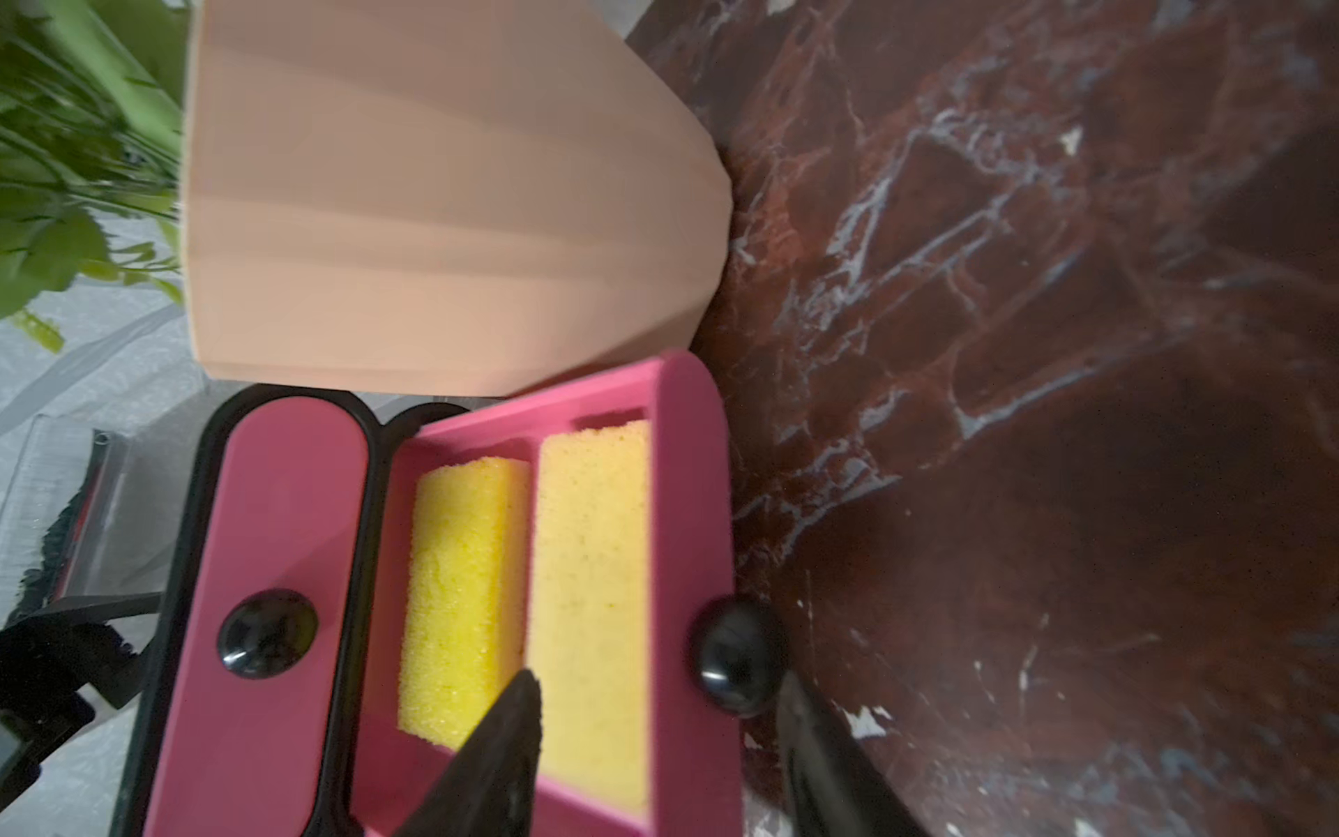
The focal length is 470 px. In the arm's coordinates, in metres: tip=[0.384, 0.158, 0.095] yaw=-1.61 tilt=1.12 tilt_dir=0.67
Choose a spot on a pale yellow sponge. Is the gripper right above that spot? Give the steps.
Pale yellow sponge: at (589, 615)
Going straight down, the gripper lands at: (769, 672)
Gap right in the image: about -0.053 m
Gap up in the image: about 0.010 m
Image right, in the arm's axes = (cos(yaw), sin(yaw)) = (cos(-1.61), sin(-1.61)) = (-0.039, -0.999)
Image up, in the arm's axes = (-sin(yaw), cos(yaw)) = (0.999, -0.039)
Move = gap right * image right + gap up * image up = -0.053 * (-0.039, -0.999) + 0.010 * (0.999, -0.039) = (0.012, 0.053) m
Goal = tip + move = (0.384, 0.158) + (0.012, 0.053) = (0.396, 0.211) m
Distance to move = sqrt(0.012^2 + 0.053^2) = 0.054 m
Lined up (within 0.02 m)? 0.054 >= 0.02, so no
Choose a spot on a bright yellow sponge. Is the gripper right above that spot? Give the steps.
Bright yellow sponge: at (462, 593)
Going straight down, the gripper lands at: (769, 672)
Gap right in the image: about -0.124 m
Gap up in the image: about 0.013 m
Image right, in the arm's axes = (cos(yaw), sin(yaw)) = (cos(-1.61), sin(-1.61)) = (-0.039, -0.999)
Image up, in the arm's axes = (-sin(yaw), cos(yaw)) = (0.999, -0.039)
Move = gap right * image right + gap up * image up = -0.124 * (-0.039, -0.999) + 0.013 * (0.999, -0.039) = (0.018, 0.123) m
Goal = tip + move = (0.384, 0.158) + (0.018, 0.123) = (0.402, 0.281) m
Distance to move = sqrt(0.018^2 + 0.123^2) = 0.124 m
Lined up (within 0.02 m)? 0.124 >= 0.02, so no
